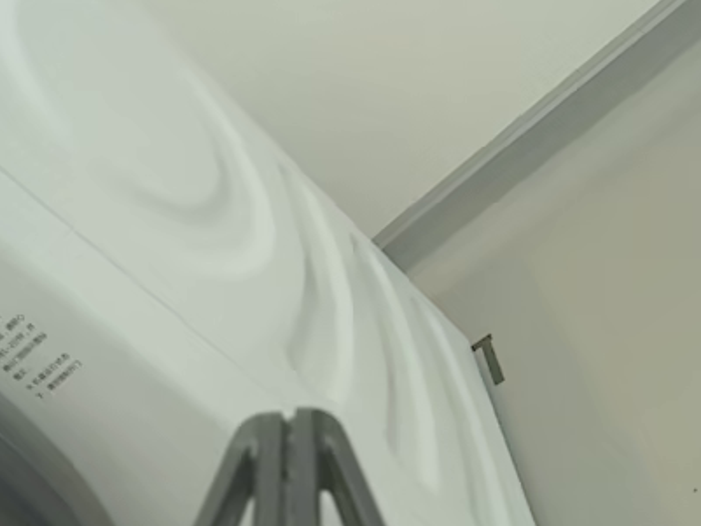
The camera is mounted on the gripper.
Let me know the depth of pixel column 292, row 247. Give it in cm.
It's roughly 60.2 centimeters from the lens.
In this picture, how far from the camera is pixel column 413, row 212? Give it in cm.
Looks like 108.2 centimeters.
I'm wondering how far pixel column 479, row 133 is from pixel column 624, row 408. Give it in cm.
Around 42.1 centimeters, point to point.
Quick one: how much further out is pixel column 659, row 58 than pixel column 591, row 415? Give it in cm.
About 31.9 centimeters.
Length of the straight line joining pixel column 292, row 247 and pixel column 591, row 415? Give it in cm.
About 32.3 centimeters apart.
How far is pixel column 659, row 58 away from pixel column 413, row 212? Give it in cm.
approx 34.1 centimeters
